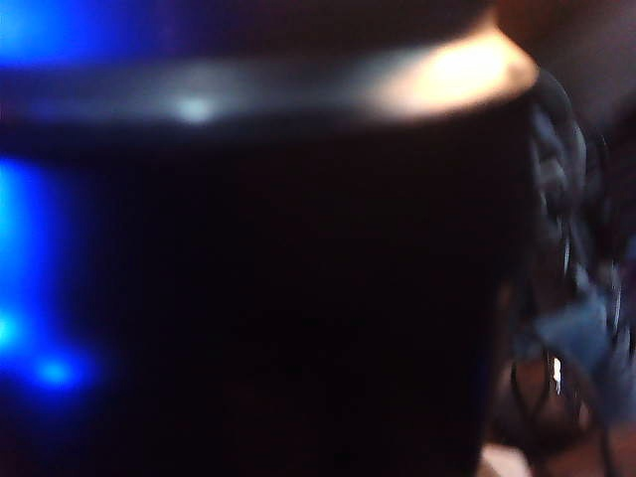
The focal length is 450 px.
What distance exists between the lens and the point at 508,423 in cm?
35.5

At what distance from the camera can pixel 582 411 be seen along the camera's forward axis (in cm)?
34.1

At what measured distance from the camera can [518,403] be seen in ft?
1.164

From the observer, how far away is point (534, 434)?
0.346 meters

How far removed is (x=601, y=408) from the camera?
0.349m
